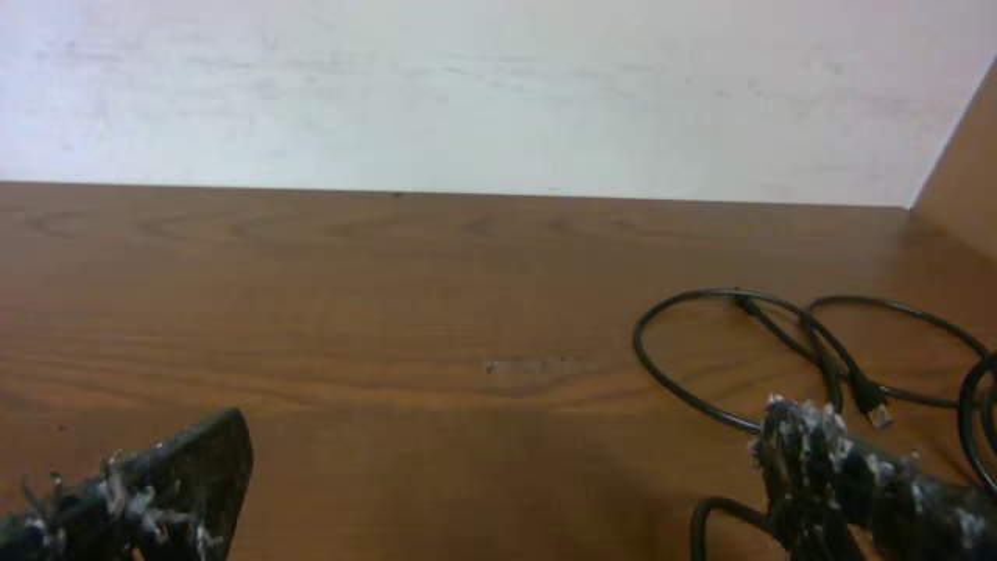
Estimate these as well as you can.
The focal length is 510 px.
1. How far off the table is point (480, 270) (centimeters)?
0.0 centimeters.
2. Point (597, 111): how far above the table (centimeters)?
10.3 centimeters.
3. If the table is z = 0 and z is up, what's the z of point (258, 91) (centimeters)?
11.0 centimeters.
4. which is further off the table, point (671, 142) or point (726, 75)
Point (726, 75).
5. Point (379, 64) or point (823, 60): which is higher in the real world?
Point (823, 60).
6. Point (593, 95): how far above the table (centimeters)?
12.0 centimeters.
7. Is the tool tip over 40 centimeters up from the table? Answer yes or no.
No.
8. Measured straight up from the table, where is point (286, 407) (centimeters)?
0.0 centimeters.
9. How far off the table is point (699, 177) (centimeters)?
3.0 centimeters.
